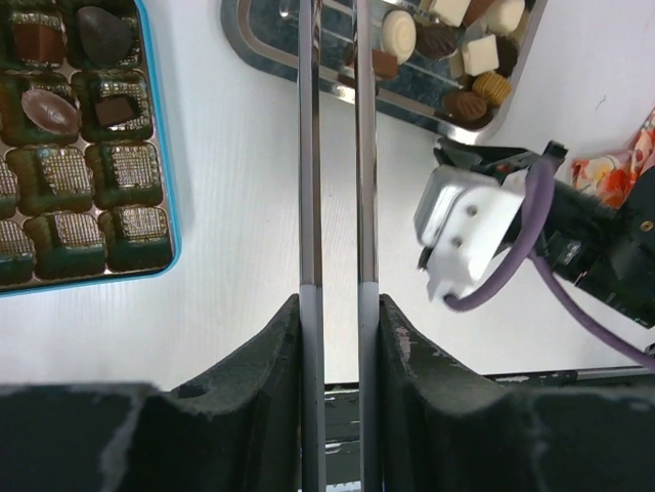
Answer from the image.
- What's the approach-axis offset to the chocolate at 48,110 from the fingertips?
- 159 mm.
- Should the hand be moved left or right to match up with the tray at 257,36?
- Left.
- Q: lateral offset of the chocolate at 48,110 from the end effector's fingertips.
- Left: 182 mm.
